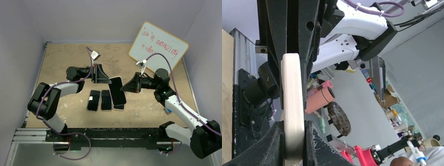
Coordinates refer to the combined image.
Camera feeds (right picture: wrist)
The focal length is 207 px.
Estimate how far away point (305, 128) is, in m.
0.124
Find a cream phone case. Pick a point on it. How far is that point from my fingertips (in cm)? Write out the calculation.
Where the fingertips would meet: pixel (296, 125), depth ≈ 14.8 cm
Cream phone case: pixel (292, 88), depth ≈ 13.2 cm
Forward = object depth − fingertip depth = 13.2 − 14.8 = -1.6 cm
Right of the fingertips ≈ -0.1 cm
Down from the fingertips ≈ -2.6 cm
Straight-line distance = √(forward² + right² + down²) = √((-1.6)² + (-0.1)² + (-2.6)²) = 3.1 cm
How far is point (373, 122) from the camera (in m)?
2.765
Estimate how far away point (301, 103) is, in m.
0.128
